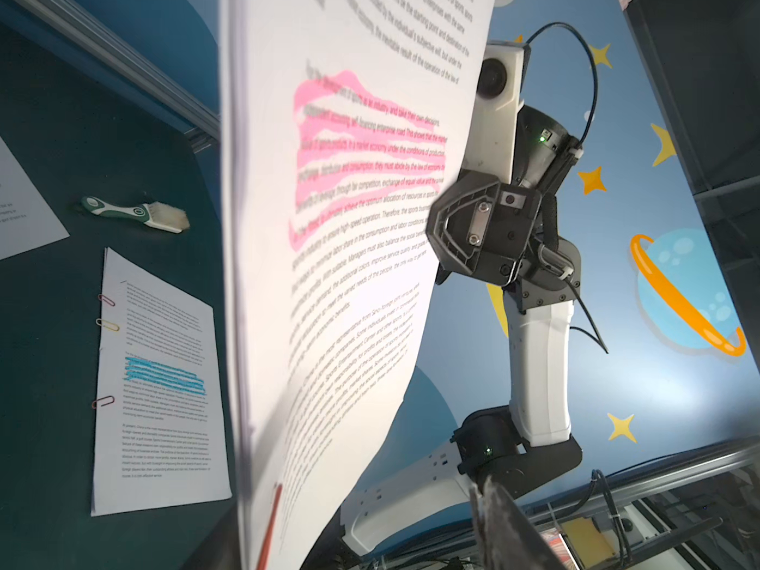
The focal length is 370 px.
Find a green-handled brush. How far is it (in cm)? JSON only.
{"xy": [158, 215], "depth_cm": 56.0}
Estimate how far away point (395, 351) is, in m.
0.20
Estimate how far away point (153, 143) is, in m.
0.66
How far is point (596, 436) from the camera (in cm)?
77.9
